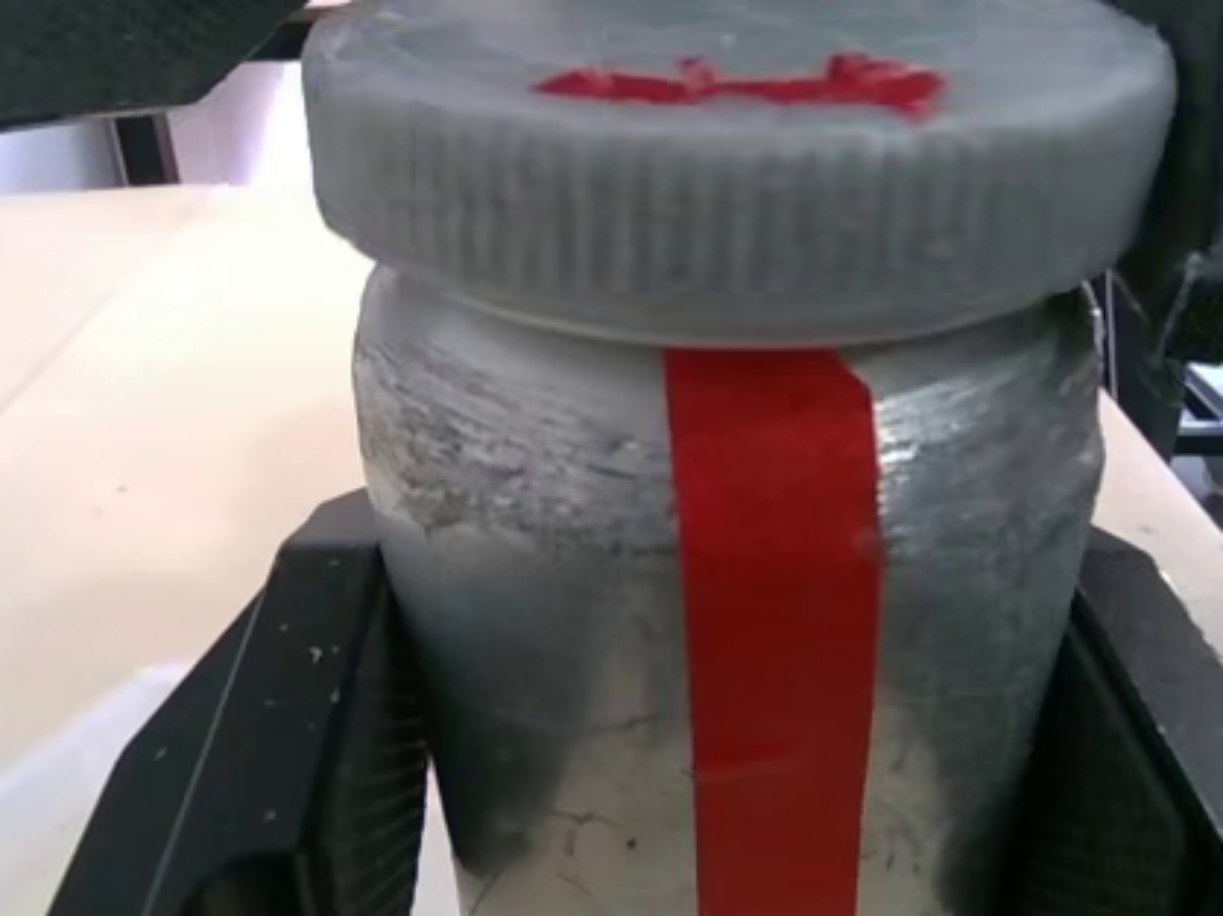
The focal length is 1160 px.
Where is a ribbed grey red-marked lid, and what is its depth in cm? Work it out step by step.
Position in the image: (507, 229)
Opposite edges: (311, 144), (1160, 144)
Size in the image = 1160 - 311 = 849 px
Real size ~ 4.4 cm
Distance from the camera = focal length * real size / size in the image = 1160 * 4.4 / 849 = 6.0 cm
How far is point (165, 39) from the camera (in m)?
0.077
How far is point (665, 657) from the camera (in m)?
0.061
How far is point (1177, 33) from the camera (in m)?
0.067
